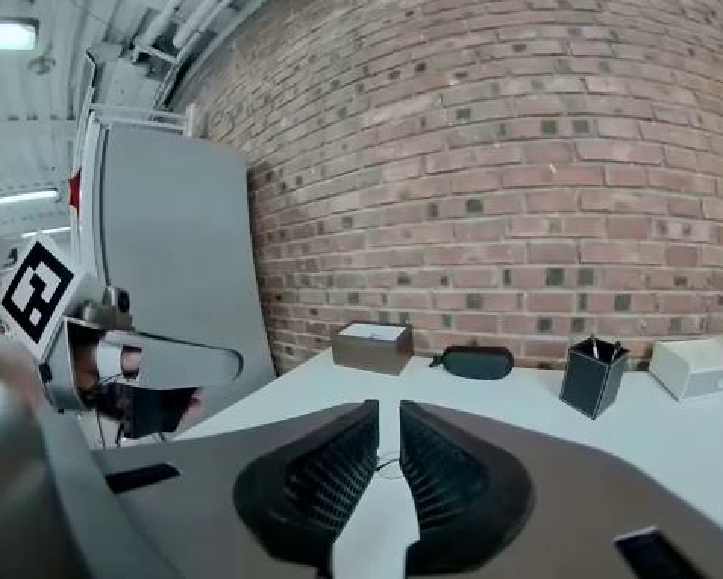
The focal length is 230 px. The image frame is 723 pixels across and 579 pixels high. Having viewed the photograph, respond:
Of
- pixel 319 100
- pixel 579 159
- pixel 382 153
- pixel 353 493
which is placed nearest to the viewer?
pixel 353 493

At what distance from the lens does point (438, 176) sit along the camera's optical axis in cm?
51.4

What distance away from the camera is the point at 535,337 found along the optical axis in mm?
463

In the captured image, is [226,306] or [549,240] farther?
[226,306]

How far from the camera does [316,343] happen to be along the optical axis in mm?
847

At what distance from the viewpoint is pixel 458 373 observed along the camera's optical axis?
0.490 meters

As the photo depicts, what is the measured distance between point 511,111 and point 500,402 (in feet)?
2.146

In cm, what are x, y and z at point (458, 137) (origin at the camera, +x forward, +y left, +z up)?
(46.8, -23.0, 37.5)

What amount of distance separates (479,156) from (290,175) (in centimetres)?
62.1

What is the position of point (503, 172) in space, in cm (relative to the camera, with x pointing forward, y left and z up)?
(43.4, -32.3, 27.4)

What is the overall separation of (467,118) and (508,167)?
16.0cm

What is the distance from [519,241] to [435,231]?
0.203m

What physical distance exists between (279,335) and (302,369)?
1.226 ft

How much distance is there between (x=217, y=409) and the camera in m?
0.682

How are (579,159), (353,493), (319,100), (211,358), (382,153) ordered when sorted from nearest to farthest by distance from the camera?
(353,493) → (211,358) → (579,159) → (382,153) → (319,100)

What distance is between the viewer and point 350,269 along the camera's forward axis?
70.2 centimetres

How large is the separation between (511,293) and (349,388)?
1.478ft

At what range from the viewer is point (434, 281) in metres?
0.575

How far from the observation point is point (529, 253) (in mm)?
442

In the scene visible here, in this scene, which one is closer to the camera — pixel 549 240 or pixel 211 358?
pixel 211 358

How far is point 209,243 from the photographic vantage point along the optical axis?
68.0cm

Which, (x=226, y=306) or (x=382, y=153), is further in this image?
(x=226, y=306)

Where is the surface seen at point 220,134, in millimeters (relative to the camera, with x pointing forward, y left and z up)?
(960, 738, 789)
